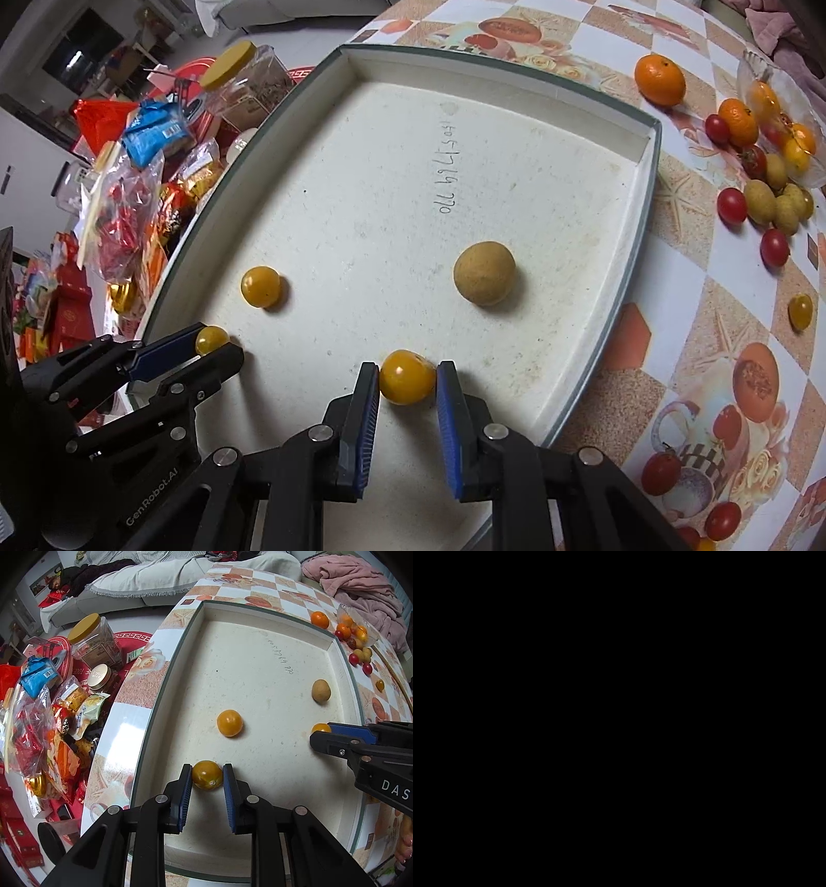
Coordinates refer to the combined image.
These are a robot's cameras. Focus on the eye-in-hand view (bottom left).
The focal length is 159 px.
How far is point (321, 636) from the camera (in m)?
0.17
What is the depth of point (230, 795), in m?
0.09
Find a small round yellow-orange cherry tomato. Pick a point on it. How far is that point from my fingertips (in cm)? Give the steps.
Where the fingertips would meet: pixel (208, 768), depth ~ 13.1 cm
Small round yellow-orange cherry tomato: pixel (207, 775), depth ~ 11.2 cm
Forward = object depth - fingertip depth = 11.2 - 13.1 = -1.9 cm
Right of the fingertips ~ 0.0 cm
Down from the fingertips ~ -0.1 cm
Total distance = sqrt(forward**2 + right**2 + down**2) = sqrt((-1.9)**2 + 0.0**2 + (-0.1)**2) = 1.9 cm
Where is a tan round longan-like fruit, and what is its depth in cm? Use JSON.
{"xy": [321, 691], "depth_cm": 13.4}
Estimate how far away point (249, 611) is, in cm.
17.2
